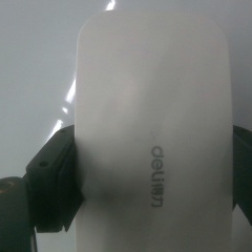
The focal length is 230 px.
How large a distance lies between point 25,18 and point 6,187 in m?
0.216

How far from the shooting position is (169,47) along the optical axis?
0.082m

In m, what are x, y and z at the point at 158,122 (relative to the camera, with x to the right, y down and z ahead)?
(0.011, -0.001, 0.079)

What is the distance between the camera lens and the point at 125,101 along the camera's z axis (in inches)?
3.18

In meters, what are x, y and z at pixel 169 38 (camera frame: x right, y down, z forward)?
(0.016, -0.032, 0.082)

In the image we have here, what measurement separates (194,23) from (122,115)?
43mm

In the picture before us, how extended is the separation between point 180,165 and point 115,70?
0.040m

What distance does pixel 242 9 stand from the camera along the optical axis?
15.1 cm

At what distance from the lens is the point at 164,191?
0.258 ft

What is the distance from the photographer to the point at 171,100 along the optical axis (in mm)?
80

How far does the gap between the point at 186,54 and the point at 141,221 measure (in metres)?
0.061

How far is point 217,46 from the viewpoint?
8.2 centimetres

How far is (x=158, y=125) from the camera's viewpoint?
7.9 cm

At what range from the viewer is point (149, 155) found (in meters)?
0.079

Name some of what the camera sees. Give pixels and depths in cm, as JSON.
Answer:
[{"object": "white eraser", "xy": [153, 130], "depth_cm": 7.9}]
